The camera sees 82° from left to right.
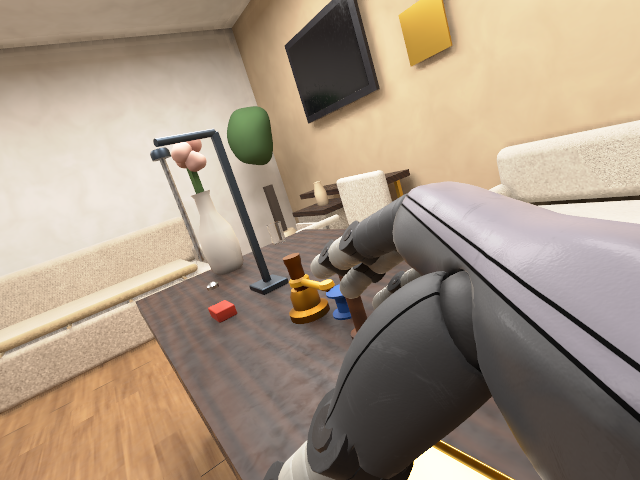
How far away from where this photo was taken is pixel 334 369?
0.66 metres

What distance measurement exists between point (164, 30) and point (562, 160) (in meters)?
4.73

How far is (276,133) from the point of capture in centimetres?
527.2

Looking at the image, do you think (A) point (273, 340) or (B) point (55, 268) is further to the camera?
(B) point (55, 268)

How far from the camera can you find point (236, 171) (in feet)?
17.31

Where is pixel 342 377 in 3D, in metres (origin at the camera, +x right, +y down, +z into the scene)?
(0.005, 0.033, 0.088)

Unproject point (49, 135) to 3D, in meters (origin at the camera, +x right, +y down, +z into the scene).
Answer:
(-3.050, -1.178, 4.124)

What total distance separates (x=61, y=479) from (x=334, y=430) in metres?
2.49

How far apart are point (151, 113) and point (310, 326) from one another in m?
4.72

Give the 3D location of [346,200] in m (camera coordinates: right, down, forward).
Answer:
(0.235, -0.350, 3.243)

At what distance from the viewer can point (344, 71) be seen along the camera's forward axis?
3.56 meters

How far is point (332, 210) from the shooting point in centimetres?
343.0

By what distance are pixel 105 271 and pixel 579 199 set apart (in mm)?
4341

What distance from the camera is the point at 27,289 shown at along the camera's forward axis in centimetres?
359.2

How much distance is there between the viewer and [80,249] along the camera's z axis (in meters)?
3.88

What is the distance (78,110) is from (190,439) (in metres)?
4.11

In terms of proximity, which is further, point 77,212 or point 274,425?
point 77,212

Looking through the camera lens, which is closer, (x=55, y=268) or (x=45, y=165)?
(x=55, y=268)

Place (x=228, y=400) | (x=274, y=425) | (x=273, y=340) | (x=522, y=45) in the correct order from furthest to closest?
1. (x=522, y=45)
2. (x=273, y=340)
3. (x=228, y=400)
4. (x=274, y=425)

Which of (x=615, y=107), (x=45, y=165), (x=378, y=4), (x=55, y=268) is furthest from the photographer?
(x=45, y=165)

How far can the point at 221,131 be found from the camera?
5.15m

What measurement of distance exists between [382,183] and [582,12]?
1.50 metres

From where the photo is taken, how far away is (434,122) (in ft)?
10.09
